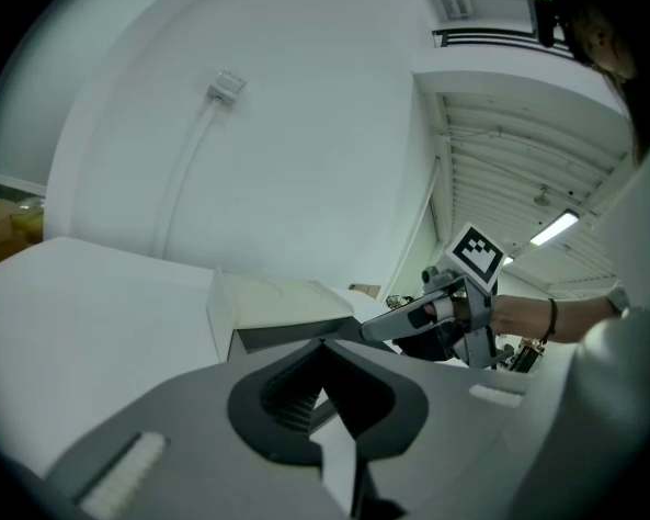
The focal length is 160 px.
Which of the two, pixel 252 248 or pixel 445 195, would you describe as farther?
pixel 445 195

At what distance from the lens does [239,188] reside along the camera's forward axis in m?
0.45

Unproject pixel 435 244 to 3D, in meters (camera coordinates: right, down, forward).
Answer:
(3.368, -0.478, 4.510)

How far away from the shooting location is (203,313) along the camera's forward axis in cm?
25.3

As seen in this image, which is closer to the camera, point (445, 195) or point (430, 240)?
point (445, 195)

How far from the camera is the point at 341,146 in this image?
25.73 inches

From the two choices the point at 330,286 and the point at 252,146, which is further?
the point at 330,286

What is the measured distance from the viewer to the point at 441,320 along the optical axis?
0.508 feet

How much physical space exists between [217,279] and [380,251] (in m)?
1.32

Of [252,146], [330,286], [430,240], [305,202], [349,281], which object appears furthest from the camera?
[430,240]

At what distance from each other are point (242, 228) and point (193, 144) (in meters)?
0.29

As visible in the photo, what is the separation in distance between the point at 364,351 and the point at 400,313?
0.10 metres

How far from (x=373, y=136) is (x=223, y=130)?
0.76 meters

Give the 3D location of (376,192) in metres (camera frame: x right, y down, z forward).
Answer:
(0.328, -0.428, 0.985)

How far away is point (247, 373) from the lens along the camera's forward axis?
63 millimetres

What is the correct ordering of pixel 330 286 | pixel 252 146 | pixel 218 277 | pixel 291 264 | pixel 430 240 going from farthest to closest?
pixel 430 240 > pixel 330 286 > pixel 291 264 > pixel 252 146 > pixel 218 277

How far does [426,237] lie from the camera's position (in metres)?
3.39

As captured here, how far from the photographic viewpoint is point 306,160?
0.57m

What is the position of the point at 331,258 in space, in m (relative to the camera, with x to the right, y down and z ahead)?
(0.036, -0.009, 0.912)

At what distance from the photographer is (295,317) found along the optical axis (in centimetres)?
23.5

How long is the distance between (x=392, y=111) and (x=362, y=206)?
67.6 cm

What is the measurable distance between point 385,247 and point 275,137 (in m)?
1.21

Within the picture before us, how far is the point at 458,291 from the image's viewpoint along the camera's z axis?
158 millimetres
